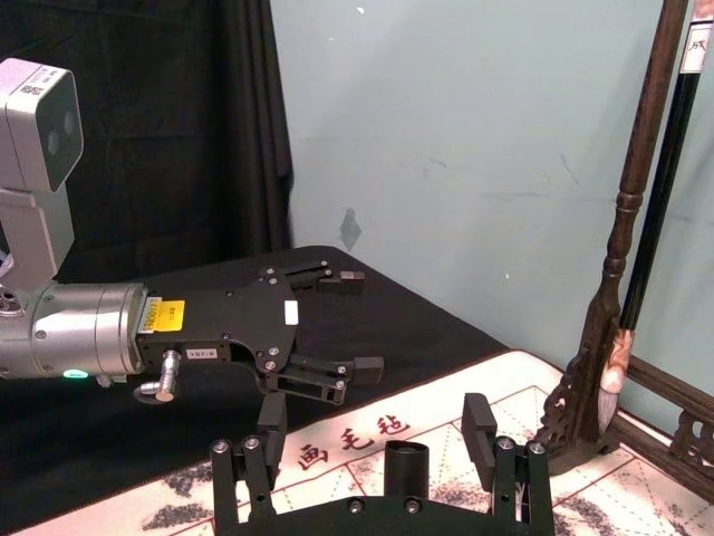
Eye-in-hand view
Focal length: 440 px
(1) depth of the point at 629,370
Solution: 271mm
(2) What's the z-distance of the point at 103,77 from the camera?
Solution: 670mm
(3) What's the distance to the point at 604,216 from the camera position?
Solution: 384mm
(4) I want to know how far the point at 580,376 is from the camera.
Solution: 296mm
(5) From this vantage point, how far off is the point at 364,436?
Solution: 351mm
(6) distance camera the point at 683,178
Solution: 328mm
